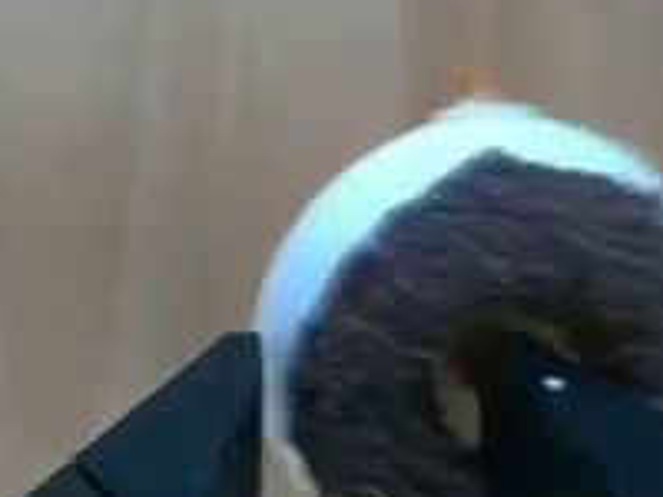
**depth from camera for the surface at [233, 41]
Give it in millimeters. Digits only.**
116

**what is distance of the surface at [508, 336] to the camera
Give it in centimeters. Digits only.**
10.2

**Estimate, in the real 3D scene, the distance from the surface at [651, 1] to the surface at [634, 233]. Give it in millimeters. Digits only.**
38

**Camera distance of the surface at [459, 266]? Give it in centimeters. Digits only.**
9.6

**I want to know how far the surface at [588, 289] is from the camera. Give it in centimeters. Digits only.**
9.8

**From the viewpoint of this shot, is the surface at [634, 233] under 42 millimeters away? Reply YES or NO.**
NO

